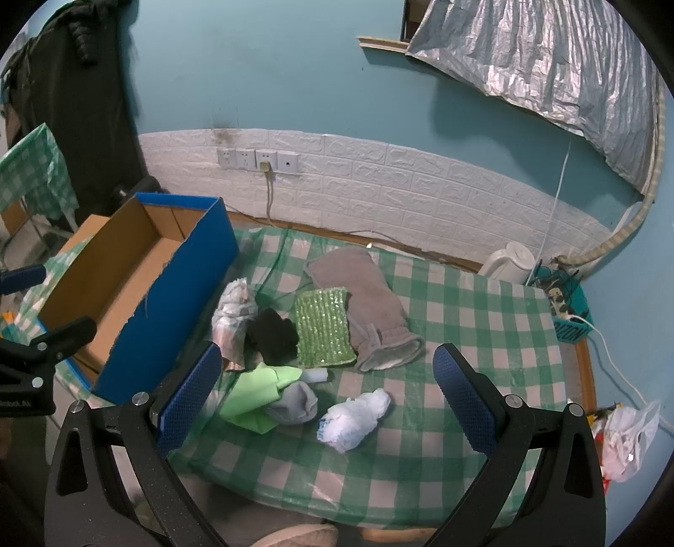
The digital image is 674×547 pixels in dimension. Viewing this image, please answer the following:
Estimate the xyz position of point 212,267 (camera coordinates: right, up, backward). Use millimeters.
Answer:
(-166, 8, -354)

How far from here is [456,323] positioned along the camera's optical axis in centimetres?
37.3

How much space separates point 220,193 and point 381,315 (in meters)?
0.952

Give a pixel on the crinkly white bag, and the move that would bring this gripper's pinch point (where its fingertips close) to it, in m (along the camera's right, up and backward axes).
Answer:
(354,415), offset (0.028, -0.112, -0.113)

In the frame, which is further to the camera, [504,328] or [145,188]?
[145,188]

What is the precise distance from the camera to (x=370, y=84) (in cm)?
57.4

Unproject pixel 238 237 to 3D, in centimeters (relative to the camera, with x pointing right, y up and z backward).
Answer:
(-15.9, 6.5, -45.2)

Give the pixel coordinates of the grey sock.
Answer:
[297, 404]

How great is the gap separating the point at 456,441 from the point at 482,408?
0.281 m

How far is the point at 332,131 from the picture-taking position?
0.714 meters

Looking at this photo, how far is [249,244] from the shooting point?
1.442 feet

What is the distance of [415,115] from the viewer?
0.607 metres

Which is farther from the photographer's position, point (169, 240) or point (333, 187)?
point (333, 187)

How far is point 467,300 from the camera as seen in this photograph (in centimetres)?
39.6

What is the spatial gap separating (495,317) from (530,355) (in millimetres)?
96

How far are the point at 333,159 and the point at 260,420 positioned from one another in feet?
2.488

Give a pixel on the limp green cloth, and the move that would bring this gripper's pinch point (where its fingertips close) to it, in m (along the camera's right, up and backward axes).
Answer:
(257, 394), offset (-0.075, -0.095, -0.124)

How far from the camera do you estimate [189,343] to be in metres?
0.315

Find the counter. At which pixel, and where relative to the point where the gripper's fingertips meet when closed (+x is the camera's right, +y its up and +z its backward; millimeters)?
[464,320], offset (223, -41, -247)

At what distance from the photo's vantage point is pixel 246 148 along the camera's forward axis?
2.710ft
